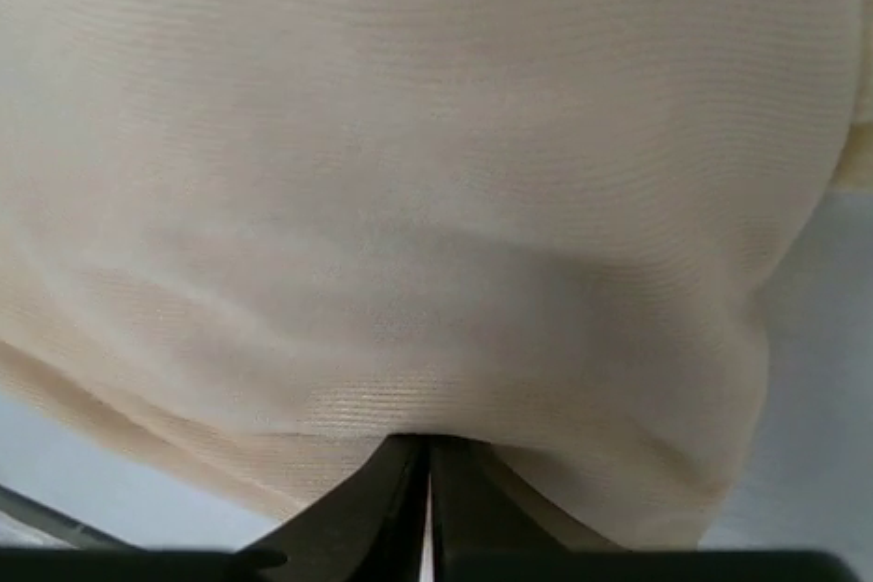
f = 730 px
**Question:** How far away along the pointing direction is the trousers at x=349, y=161 from the gripper fingertips? Tell me briefly.
**Answer:** 0.9 centimetres ahead.

**Question:** Please check if the fingers are aligned to the trousers at x=349, y=161 within 2.8 centimetres. (Y/N)
**Answer:** N

